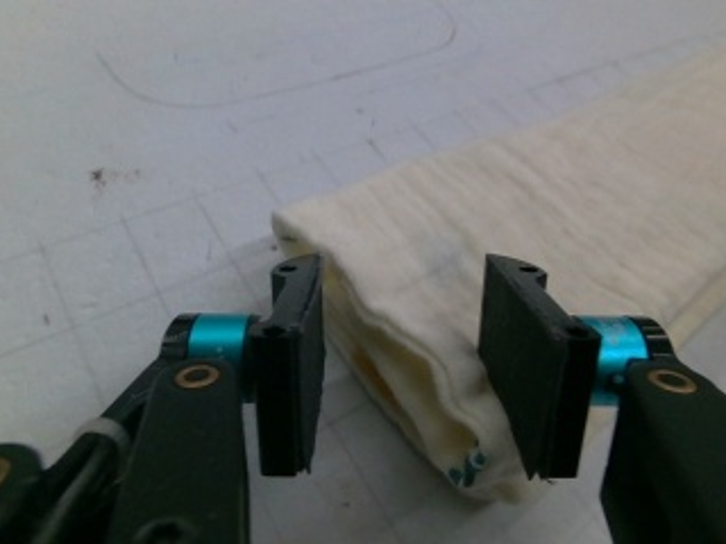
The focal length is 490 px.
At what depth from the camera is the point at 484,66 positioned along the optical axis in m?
0.200

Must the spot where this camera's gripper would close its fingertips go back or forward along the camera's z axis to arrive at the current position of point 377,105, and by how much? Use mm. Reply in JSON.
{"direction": "forward", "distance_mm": 59}

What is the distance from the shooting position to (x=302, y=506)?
3.89 inches

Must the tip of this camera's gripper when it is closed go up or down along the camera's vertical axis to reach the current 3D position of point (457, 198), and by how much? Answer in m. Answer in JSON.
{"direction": "up", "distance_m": 0.028}

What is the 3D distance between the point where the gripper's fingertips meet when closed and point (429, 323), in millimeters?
16

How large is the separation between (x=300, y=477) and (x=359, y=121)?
0.114 metres

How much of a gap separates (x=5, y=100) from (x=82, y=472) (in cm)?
13.6

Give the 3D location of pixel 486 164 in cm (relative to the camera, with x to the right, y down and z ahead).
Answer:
(3.8, -3.4, 15.4)

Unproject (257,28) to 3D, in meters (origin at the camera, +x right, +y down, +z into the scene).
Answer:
(-0.040, -0.092, 0.185)

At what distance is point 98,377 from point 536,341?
89 mm

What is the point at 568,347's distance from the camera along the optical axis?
68 mm

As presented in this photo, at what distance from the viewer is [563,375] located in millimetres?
68

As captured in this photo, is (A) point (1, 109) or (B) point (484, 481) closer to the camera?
(B) point (484, 481)

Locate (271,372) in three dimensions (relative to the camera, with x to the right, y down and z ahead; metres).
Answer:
(-0.013, 0.014, 0.069)

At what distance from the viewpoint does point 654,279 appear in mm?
130

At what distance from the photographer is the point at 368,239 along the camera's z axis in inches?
4.25

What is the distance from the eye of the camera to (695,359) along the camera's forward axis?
13.6 centimetres

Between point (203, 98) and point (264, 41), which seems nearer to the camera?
point (203, 98)

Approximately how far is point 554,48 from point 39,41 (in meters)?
0.202

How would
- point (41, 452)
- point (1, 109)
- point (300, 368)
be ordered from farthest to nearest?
point (1, 109), point (41, 452), point (300, 368)

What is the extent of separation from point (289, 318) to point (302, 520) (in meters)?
0.049

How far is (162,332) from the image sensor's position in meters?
0.113

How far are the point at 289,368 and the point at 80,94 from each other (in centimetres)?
13.0

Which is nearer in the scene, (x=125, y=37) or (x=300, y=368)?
(x=300, y=368)

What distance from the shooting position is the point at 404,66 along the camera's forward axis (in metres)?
0.189

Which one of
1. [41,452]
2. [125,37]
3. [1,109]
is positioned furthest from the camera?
[125,37]

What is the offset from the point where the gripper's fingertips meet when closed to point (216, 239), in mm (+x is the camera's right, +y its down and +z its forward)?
(-47, -16, 16)
